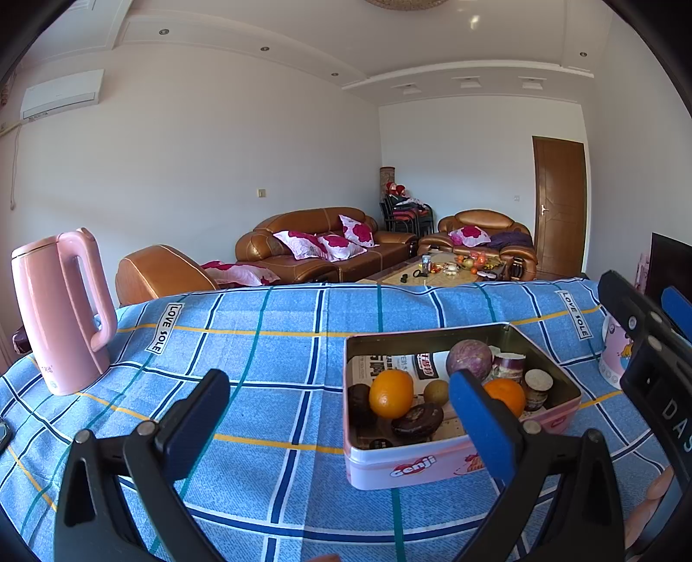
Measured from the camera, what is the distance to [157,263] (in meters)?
1.00

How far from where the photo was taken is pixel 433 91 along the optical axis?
3076mm

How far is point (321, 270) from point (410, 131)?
3.42m

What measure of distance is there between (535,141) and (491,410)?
15.221 ft

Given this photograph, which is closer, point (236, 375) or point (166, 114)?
point (236, 375)

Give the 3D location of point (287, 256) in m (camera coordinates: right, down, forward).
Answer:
(-0.454, -0.352, 2.342)

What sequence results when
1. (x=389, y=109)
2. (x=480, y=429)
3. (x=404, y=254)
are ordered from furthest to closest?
(x=389, y=109) → (x=404, y=254) → (x=480, y=429)

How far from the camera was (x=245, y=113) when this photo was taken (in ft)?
7.22

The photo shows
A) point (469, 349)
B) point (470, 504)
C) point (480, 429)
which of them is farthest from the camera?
point (469, 349)

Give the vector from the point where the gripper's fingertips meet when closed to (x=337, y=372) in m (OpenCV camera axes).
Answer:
(0.000, 0.053, 0.164)

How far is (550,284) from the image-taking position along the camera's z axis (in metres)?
0.34

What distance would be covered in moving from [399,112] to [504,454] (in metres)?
5.09

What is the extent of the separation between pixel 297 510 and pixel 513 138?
15.294ft

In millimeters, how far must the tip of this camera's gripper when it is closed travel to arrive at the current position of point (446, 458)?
103

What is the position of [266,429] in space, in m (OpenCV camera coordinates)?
(-0.065, 0.121, 0.212)

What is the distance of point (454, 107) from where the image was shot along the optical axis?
127.41 inches

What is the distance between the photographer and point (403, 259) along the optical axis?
10.456 feet

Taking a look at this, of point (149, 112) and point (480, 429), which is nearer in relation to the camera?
point (480, 429)

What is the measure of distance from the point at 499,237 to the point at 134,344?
364.8 cm

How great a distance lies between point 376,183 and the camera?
13.848 ft

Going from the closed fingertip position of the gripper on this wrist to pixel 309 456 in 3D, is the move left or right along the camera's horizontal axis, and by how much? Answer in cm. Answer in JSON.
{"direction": "left", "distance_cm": 2.3}

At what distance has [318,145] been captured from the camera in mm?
3104

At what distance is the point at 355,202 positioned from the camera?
383.4 cm

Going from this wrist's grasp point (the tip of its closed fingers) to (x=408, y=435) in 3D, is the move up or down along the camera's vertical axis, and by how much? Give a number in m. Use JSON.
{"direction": "down", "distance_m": 0.072}

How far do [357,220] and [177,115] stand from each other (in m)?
2.55

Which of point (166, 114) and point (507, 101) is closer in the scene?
point (166, 114)

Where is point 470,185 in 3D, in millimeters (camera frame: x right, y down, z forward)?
(2091, -1741, 3557)
